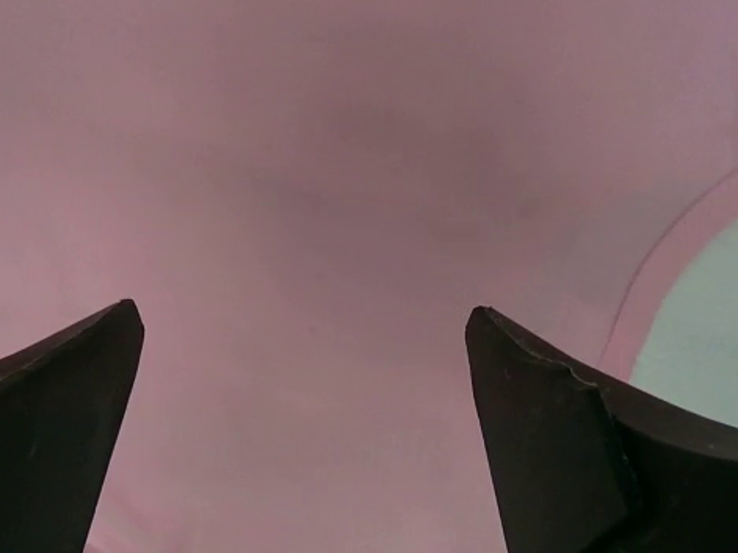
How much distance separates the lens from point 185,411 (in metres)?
0.29

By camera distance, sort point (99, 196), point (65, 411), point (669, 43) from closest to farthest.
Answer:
1. point (65, 411)
2. point (669, 43)
3. point (99, 196)

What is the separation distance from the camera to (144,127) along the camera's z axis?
0.25 meters

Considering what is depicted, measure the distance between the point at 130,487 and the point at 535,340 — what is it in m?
0.26

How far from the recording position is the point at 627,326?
9.62 inches

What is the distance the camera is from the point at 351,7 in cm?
22.6

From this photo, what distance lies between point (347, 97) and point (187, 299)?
0.374 feet

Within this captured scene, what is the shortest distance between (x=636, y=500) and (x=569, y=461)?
0.02 metres

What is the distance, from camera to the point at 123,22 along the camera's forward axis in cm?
24.0

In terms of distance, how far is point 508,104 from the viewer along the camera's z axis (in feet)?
0.75

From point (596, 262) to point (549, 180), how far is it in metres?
0.04

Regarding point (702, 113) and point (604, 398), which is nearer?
point (604, 398)

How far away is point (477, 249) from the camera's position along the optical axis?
0.24 m

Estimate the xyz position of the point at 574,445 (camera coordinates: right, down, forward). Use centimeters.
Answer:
(3.0, 2.5, 9.4)

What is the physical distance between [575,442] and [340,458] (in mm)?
202

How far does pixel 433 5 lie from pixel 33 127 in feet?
0.59

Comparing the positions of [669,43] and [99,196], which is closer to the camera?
[669,43]

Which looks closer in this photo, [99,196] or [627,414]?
[627,414]

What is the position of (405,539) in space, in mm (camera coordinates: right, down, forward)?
(16, 121, 288)

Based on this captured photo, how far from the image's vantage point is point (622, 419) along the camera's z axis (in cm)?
8.7

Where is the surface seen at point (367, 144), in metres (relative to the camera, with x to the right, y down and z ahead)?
(-0.001, -0.052, 0.239)

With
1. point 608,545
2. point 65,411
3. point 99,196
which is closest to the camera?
point 608,545

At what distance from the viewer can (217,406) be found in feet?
0.93
